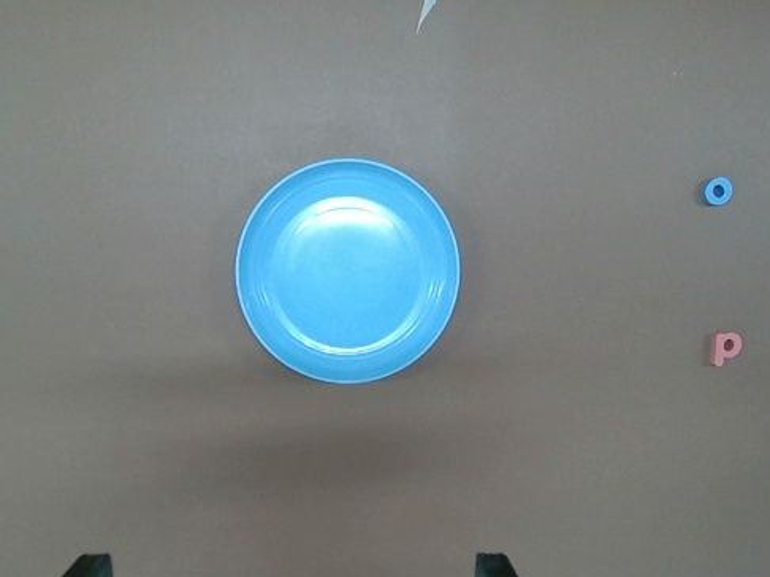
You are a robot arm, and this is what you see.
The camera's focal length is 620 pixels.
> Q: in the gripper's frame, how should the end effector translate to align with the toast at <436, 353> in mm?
I don't see the toast anywhere in the frame.
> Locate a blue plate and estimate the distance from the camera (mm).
<346, 270>, 559 millimetres
